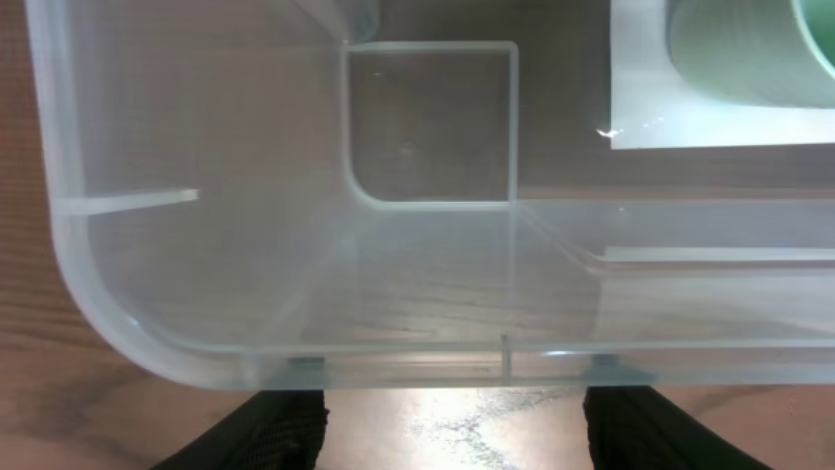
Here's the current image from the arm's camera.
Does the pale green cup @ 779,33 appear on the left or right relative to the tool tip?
right
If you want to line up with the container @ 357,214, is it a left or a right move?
left
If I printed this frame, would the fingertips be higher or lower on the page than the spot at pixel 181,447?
higher
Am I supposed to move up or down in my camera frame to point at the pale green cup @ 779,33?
up
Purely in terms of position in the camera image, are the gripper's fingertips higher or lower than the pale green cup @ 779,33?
lower
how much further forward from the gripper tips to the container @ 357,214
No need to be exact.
110 mm
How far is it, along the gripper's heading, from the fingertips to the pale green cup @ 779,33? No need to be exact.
53 mm
